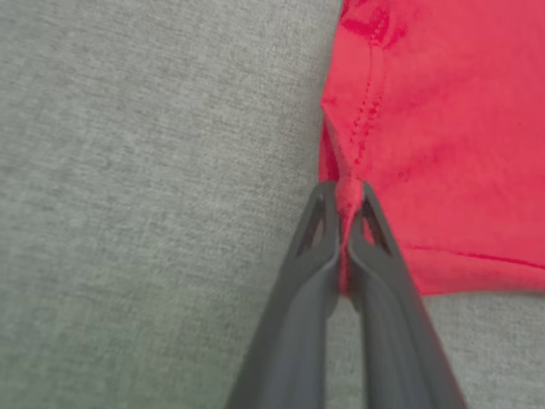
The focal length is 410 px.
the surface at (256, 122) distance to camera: 5.1 inches.
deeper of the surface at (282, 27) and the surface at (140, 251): The surface at (282, 27).
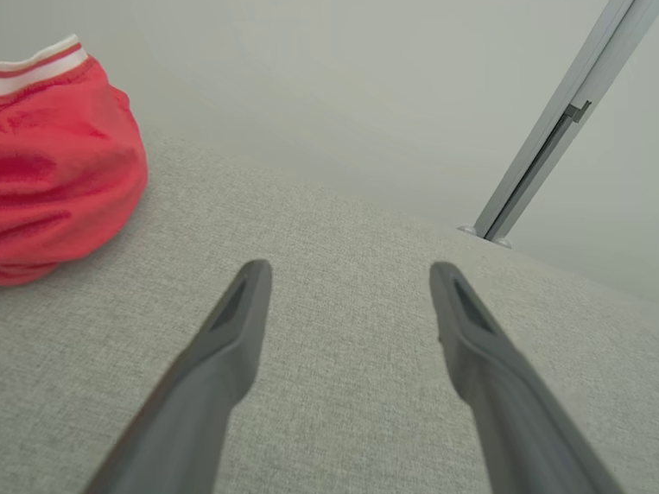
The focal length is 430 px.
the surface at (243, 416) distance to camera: 7.9 inches.
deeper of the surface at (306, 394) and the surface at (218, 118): The surface at (218, 118).
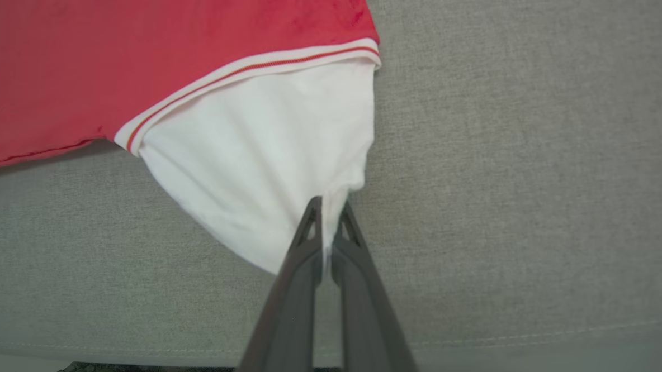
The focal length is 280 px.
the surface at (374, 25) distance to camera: 6.3 inches.
